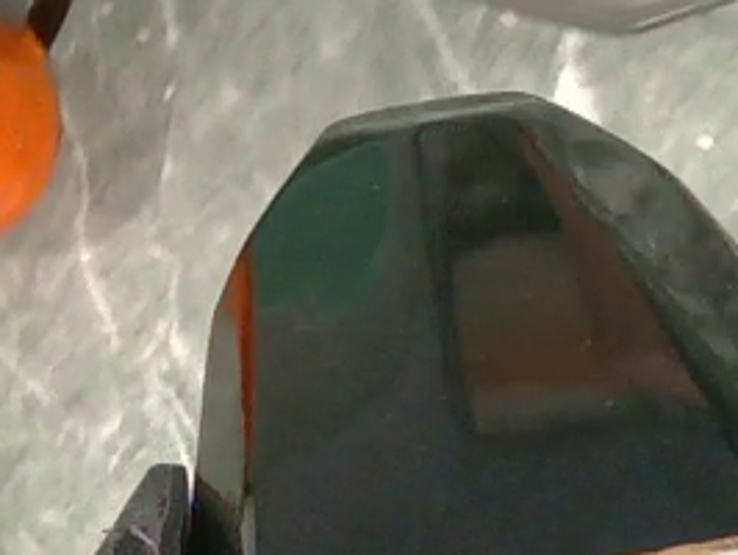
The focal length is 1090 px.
distance from camera to the spot at column 223, row 26? [mm]
361 mm.
How far does the spot at column 331, row 528 lie from the point of view of this shot? [mm]
93 mm.
What's the camera depth reading for the spot at column 473, row 223? [mm]
118 mm.
camera to the spot at column 187, row 223 distance pls
[mm]
366 mm.
The spot at column 140, row 134: less than 170 mm from camera?
No.
Tell me: the spot at column 312, row 542 or the spot at column 542, row 4, which is nearer the camera?
The spot at column 312, row 542.
what is distance between the spot at column 312, row 542 and the spot at column 140, row 134
[mm]
292 mm.
Any idea how far the spot at column 542, row 4 is from the spot at column 187, row 223? [mm]
133 mm.
